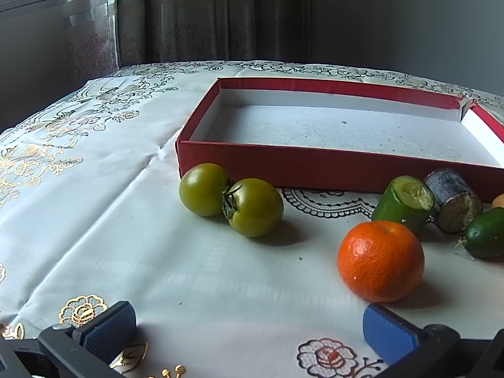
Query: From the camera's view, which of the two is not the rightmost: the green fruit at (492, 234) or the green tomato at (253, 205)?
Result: the green tomato
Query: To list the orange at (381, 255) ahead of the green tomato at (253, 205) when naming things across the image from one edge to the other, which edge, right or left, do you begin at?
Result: right
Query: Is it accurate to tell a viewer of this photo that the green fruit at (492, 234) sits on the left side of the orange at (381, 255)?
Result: no
